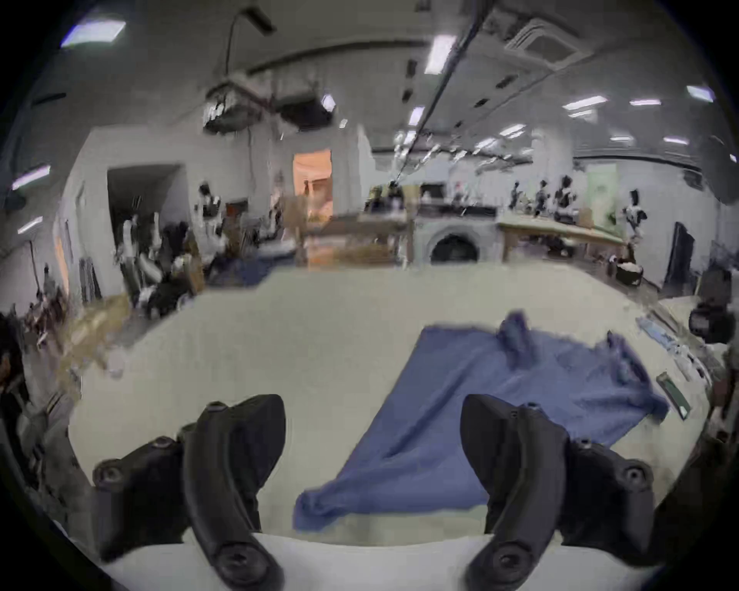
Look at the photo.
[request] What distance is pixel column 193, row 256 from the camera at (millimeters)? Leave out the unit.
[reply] 3506
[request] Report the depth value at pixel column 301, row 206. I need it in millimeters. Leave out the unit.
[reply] 1404
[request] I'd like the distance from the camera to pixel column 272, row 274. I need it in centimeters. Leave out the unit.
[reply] 100.0
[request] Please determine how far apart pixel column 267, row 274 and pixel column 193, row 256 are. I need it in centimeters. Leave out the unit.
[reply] 410.2
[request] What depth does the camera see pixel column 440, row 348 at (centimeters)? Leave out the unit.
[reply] 43.2
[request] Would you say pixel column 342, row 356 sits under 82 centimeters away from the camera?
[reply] yes
